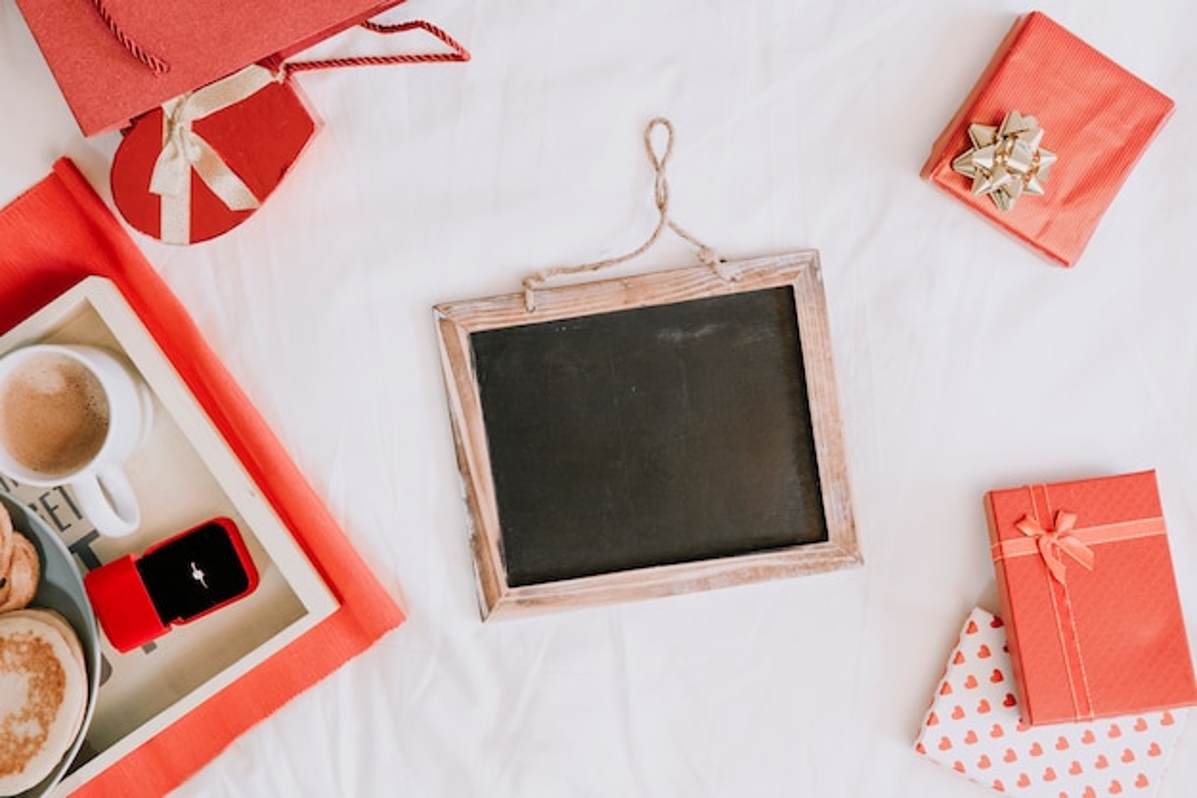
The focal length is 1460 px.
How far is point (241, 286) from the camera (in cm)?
96.0
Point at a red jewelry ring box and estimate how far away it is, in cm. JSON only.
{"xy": [171, 584], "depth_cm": 92.3}
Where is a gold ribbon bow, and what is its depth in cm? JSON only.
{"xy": [199, 152], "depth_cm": 92.6}
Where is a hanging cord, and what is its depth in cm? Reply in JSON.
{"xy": [656, 230], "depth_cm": 94.9}
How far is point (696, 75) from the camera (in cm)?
94.8
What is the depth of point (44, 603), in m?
0.913
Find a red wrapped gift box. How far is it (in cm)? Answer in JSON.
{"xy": [1067, 125], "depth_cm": 91.8}
